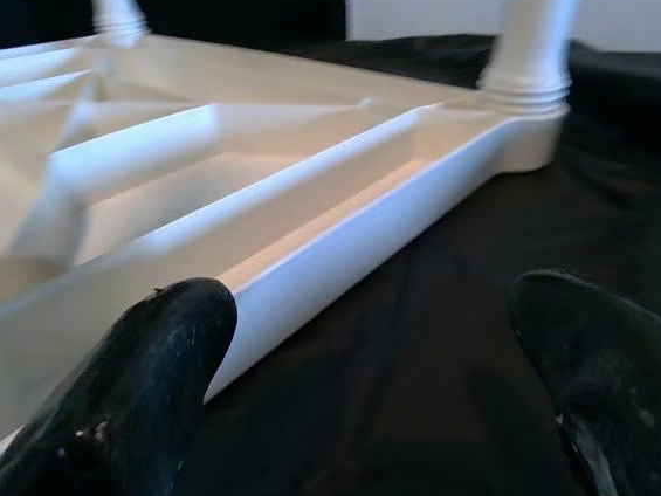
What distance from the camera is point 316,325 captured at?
167mm

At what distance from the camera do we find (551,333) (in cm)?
8.3

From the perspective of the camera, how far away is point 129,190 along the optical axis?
0.815 ft

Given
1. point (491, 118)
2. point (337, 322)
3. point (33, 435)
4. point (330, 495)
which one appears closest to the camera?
point (33, 435)

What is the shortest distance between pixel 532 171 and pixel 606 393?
22.0 centimetres

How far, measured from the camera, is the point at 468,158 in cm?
21.2

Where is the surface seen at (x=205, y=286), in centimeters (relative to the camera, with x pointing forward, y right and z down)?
(9.2, -2.4, 0.7)

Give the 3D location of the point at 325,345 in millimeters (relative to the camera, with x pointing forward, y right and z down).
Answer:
(159, -2, 33)

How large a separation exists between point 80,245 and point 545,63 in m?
0.23

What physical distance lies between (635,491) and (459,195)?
0.17 meters

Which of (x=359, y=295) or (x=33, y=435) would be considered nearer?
(x=33, y=435)

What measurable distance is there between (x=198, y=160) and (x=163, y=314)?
0.693 ft

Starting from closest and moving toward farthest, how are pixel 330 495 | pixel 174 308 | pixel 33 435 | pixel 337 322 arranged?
pixel 33 435
pixel 174 308
pixel 330 495
pixel 337 322

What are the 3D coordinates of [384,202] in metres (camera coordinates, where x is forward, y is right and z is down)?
(0.170, 0.019, -0.016)

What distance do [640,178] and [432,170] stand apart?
142 mm

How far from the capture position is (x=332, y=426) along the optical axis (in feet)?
0.43

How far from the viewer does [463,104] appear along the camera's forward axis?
258 mm

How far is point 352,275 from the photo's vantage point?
0.17 metres

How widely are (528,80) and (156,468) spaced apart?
238 millimetres

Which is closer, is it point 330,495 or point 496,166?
point 330,495

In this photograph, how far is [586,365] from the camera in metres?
0.07

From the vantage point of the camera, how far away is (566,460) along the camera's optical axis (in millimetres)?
103

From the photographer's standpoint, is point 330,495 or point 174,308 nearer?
point 174,308
